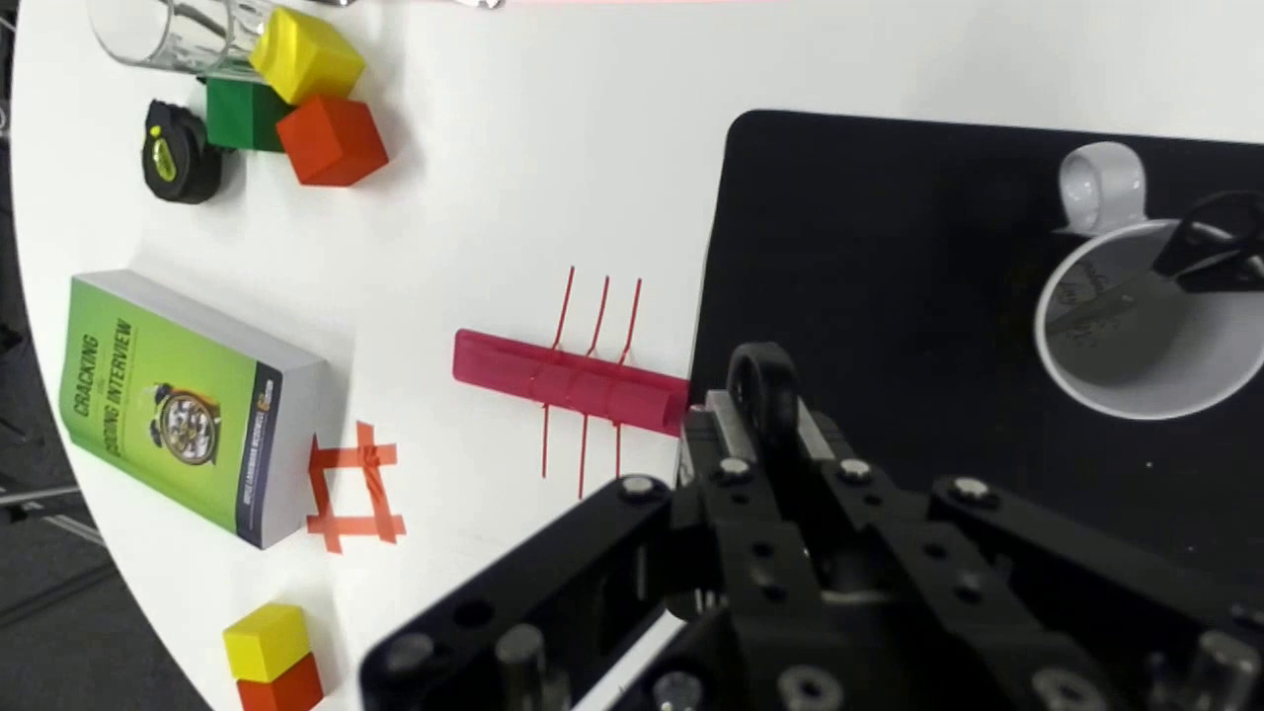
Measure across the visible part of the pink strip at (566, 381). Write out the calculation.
Actual span ≈ 4.1 cm
Endpoints: (561, 406), (573, 354)
Span in the image = √((573 − 561)² + (406 − 354)²) = 53 px
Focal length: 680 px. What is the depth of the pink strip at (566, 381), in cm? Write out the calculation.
Distance = focal length × actual span ÷ span in the image = 680 × 4.1 ÷ 53 = 52.6 cm
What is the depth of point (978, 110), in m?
0.390
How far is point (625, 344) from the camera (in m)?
0.492
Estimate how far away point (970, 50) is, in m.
0.385
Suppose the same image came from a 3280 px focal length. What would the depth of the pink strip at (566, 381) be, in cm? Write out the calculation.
Distance = focal length × actual span ÷ span in the image = 3280 × 4.1 ÷ 53 = 253.7 cm
